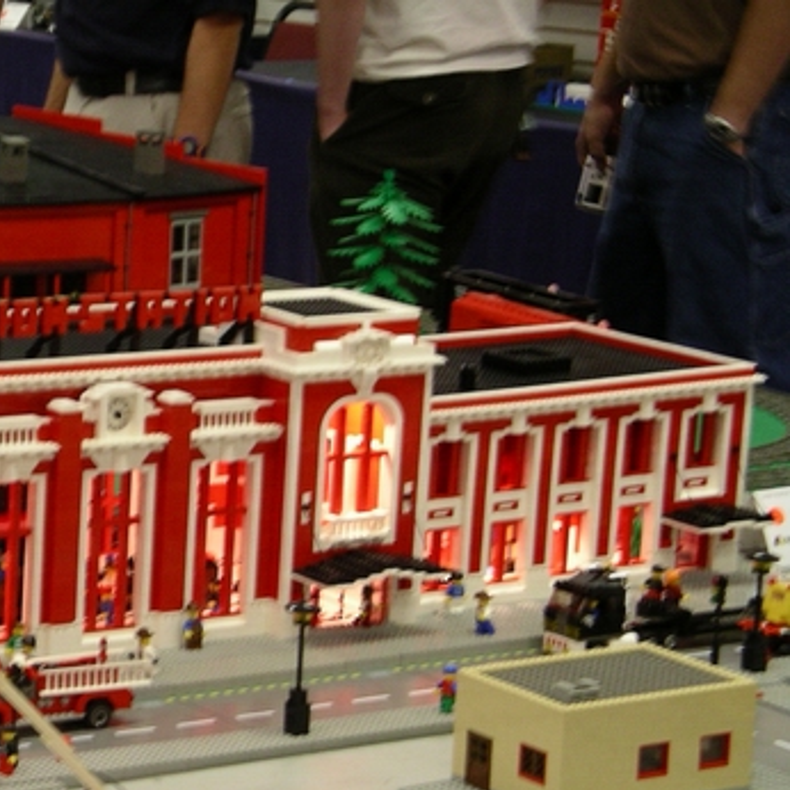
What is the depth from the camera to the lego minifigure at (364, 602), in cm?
334.1
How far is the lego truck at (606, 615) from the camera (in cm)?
328.0
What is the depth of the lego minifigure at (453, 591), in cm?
334.7
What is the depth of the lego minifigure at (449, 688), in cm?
304.6
